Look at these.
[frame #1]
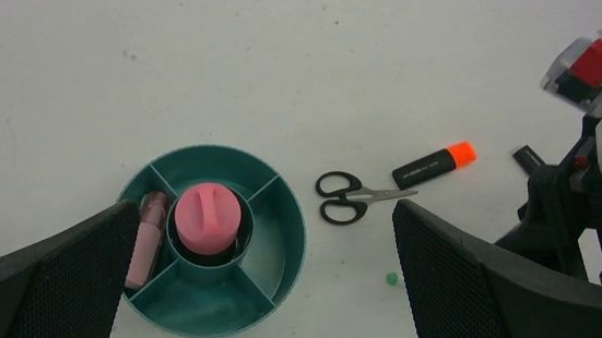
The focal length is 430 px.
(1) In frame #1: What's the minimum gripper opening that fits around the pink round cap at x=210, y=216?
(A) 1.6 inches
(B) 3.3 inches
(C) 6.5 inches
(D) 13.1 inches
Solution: A
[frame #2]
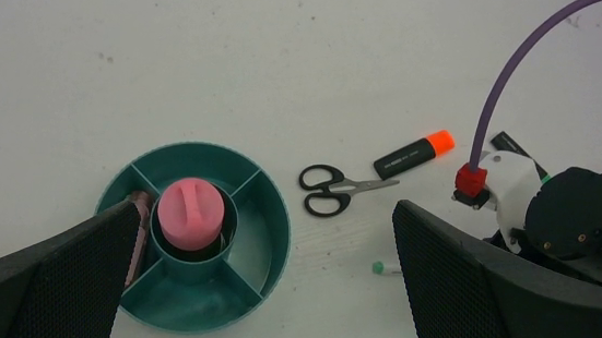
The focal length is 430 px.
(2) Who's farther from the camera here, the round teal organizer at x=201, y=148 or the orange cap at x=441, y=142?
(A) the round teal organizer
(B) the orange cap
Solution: B
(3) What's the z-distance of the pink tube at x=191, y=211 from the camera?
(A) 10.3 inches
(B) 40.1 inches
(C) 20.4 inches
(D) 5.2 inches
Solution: A
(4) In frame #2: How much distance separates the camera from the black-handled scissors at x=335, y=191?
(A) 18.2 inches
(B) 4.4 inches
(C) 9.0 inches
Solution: A
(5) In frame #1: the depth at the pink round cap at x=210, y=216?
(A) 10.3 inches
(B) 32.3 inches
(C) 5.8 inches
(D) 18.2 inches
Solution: A
